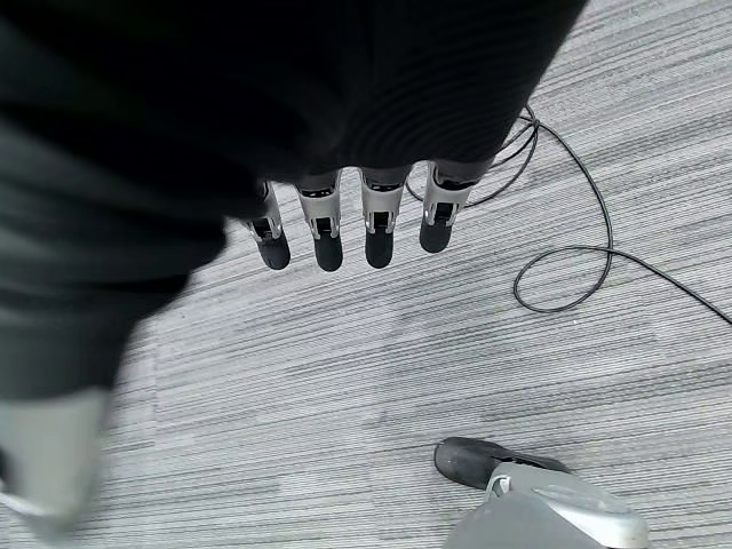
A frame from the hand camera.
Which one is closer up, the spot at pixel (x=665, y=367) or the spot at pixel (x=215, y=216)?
the spot at pixel (x=215, y=216)

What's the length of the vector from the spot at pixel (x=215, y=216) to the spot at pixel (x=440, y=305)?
602 mm

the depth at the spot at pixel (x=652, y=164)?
580 mm

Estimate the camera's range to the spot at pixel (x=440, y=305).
651 mm

